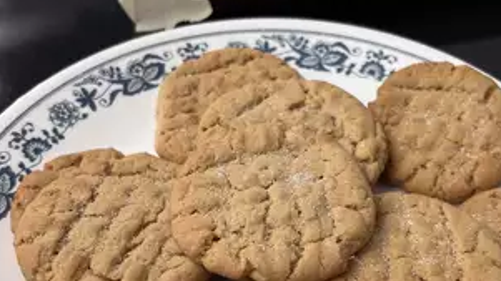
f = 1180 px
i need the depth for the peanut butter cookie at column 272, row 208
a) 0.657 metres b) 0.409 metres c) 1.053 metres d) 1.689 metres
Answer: b)
